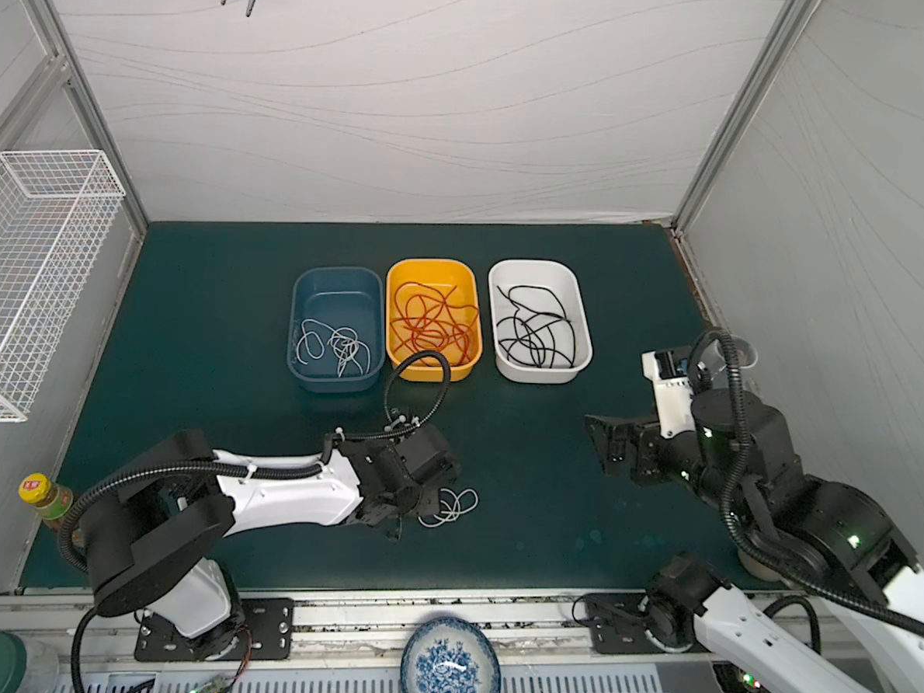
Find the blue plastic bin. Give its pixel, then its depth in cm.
(338, 315), 108.2 cm
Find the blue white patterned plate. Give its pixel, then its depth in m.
(449, 678), 0.710 m
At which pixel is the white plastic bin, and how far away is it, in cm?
(542, 333), 104.8 cm
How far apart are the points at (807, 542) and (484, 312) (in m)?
0.609
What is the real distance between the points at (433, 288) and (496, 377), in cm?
22.4
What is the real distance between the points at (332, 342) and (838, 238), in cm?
81.0
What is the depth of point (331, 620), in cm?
76.0
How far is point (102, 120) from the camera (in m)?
1.052
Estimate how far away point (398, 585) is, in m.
0.788
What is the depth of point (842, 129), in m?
0.846
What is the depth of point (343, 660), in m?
0.733
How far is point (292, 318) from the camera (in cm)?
99.9
